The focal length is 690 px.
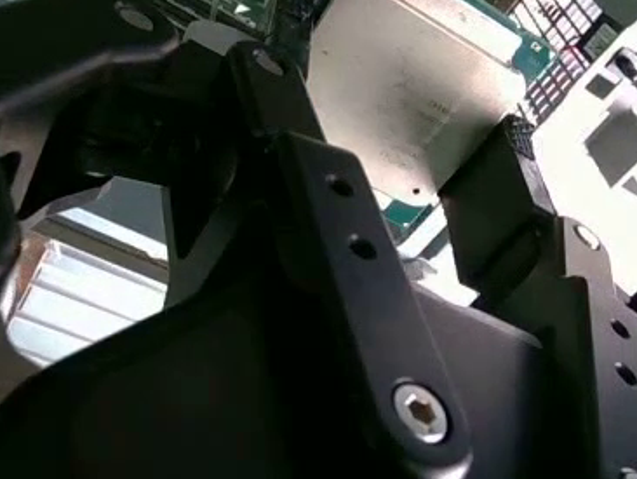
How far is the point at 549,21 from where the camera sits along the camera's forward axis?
0.30 m

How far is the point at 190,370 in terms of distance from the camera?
7.1cm

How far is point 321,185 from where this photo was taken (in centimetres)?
8.9

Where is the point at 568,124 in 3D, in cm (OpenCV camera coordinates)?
(8.9, -4.1, 24.3)

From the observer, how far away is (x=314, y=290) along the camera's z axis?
3.05 inches

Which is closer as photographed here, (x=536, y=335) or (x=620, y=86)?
(x=536, y=335)

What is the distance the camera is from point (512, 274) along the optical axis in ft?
0.42

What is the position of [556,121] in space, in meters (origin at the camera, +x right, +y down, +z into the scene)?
(0.085, -0.042, 0.242)

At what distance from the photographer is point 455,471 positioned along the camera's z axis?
0.217 feet

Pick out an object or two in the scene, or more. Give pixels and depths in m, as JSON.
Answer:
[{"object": "cpu", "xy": [415, 65], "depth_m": 0.148}]

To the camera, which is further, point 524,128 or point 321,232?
point 524,128

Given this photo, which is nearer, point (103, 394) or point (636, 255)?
point (103, 394)

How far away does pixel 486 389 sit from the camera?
0.287 ft

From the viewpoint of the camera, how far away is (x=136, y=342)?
0.232 ft

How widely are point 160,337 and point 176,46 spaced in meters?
0.06

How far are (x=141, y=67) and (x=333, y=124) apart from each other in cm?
5.9

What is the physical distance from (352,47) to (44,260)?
430 millimetres
